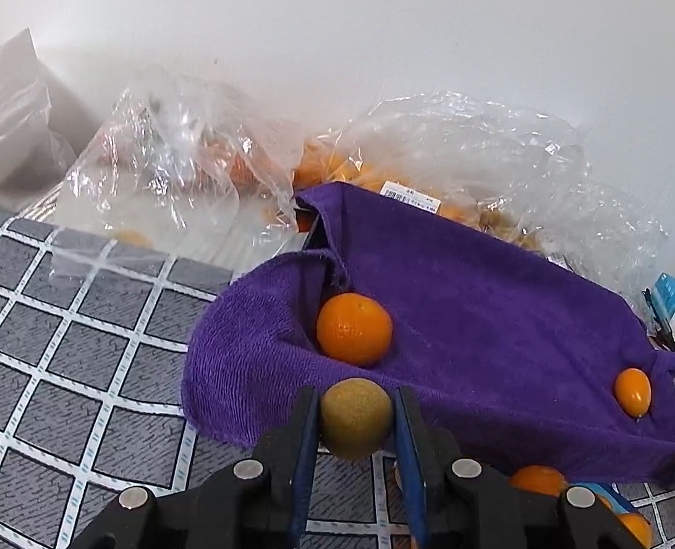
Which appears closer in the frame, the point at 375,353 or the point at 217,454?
the point at 217,454

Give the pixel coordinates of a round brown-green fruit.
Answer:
(355, 415)

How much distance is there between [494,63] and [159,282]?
410mm

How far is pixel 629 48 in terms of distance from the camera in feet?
1.047

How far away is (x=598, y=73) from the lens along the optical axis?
34.8cm

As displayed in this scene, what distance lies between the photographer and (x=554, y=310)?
1.057 feet

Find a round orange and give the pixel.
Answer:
[353,329]

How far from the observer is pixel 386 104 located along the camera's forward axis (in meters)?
0.355

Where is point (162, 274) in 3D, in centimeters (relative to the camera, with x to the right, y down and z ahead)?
(-10.4, -0.1, 20.9)

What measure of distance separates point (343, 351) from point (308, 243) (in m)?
0.076

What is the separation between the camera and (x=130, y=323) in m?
0.180

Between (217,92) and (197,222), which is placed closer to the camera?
(197,222)

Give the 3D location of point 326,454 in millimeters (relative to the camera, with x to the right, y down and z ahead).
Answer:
(-6, 81, 159)

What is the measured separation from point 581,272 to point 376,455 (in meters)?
0.334

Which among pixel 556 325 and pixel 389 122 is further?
pixel 389 122

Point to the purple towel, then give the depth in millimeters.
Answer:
[485, 316], 276 millimeters

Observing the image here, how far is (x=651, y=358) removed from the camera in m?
0.251

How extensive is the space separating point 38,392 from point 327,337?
0.149 meters

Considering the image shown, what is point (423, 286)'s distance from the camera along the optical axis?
0.284 m

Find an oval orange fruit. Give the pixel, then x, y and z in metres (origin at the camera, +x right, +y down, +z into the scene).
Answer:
[633,392], at (0.231, 0.089, 0.220)

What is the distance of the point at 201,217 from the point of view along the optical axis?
248mm
